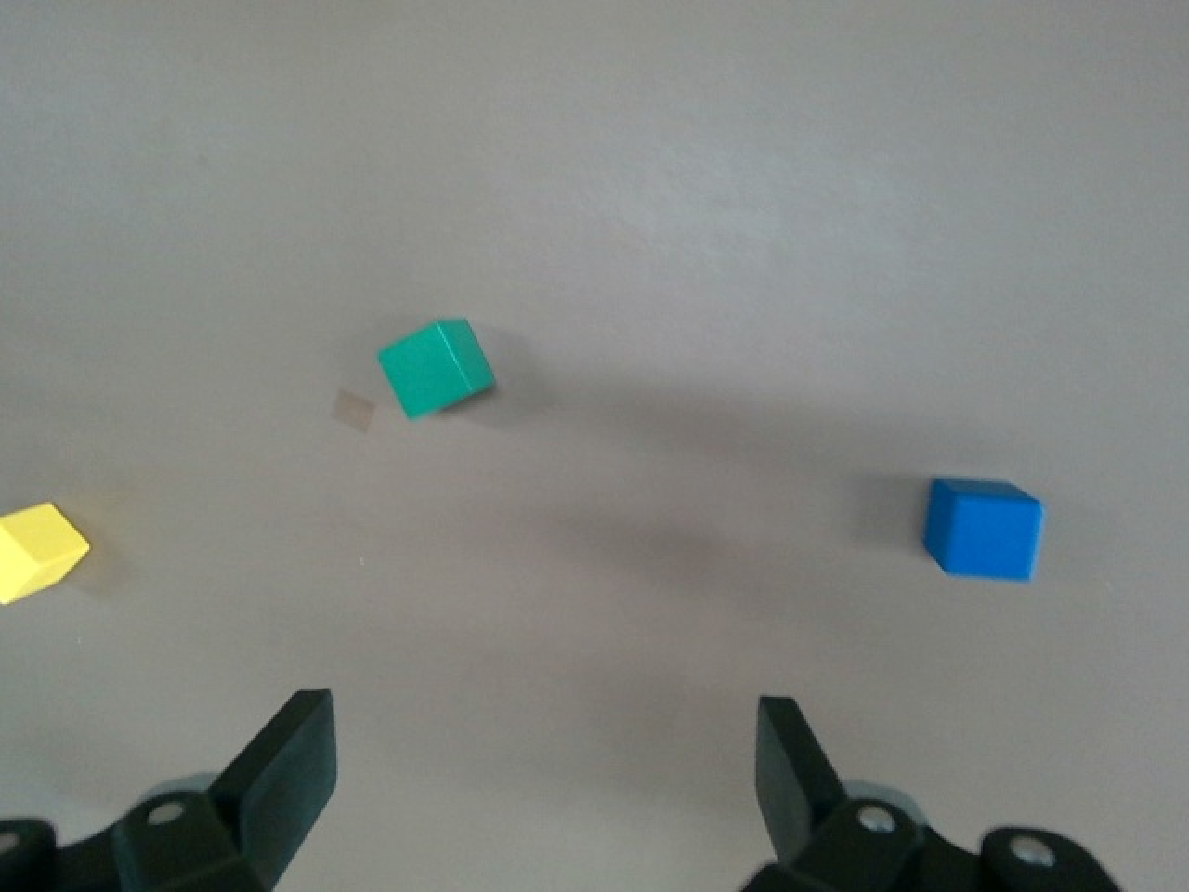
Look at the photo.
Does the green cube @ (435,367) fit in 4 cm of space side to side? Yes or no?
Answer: no
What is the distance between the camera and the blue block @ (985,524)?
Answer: It's 41.9 cm away.
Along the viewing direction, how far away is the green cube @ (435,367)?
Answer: Roughly 45.2 cm.
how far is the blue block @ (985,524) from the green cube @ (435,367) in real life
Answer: Best guess: 34.5 cm.
